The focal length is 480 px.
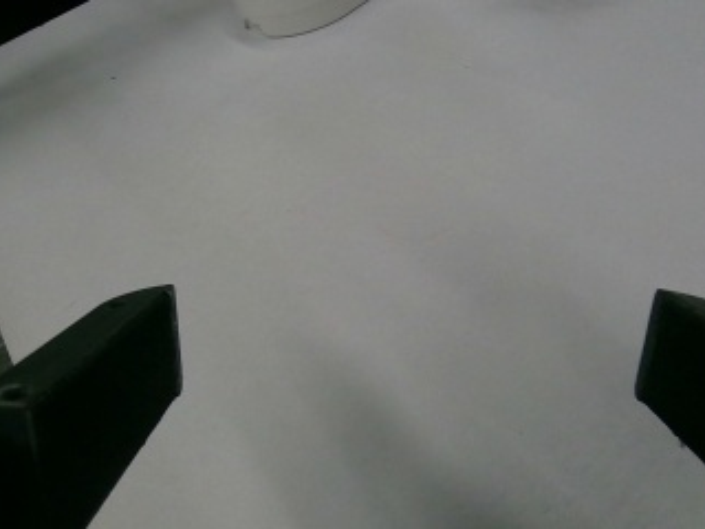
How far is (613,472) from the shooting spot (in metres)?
0.13

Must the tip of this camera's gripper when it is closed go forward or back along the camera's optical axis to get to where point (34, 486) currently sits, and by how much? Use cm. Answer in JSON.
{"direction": "back", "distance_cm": 5.3}

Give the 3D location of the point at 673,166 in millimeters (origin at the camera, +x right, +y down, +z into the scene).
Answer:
(121, -37, 178)

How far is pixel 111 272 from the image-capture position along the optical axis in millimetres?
229

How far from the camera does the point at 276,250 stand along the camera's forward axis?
209 mm

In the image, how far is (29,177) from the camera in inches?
12.01

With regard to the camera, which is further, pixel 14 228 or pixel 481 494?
pixel 14 228

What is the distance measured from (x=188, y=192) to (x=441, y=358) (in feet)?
0.53

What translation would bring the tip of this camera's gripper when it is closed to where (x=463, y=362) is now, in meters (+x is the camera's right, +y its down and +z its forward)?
(0.026, 0.026, 0.044)

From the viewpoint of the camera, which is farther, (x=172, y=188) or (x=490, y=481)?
(x=172, y=188)

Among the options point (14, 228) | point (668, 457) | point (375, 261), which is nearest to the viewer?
point (668, 457)

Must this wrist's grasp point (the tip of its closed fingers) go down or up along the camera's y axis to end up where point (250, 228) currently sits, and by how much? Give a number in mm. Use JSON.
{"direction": "up", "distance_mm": 23}

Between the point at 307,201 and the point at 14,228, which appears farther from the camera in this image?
the point at 14,228

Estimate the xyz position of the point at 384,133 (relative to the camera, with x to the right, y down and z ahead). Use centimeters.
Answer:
(1.6, -6.5, 23.6)

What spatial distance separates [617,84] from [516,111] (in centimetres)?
4.5

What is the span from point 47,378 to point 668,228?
0.18 metres

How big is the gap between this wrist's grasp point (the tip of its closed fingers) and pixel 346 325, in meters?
0.07

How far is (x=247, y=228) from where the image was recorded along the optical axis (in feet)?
0.73

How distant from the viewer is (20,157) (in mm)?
323

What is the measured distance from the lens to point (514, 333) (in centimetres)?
15.7

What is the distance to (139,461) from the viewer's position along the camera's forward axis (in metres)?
0.17

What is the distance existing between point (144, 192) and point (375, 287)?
15.2 centimetres

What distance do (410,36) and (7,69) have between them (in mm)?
379

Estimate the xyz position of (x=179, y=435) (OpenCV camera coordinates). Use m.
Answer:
(-0.061, 0.060, 0.169)

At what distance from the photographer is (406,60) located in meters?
0.27

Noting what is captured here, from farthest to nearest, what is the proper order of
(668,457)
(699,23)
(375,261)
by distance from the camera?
1. (699,23)
2. (375,261)
3. (668,457)

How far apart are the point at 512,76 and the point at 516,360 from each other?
152 millimetres
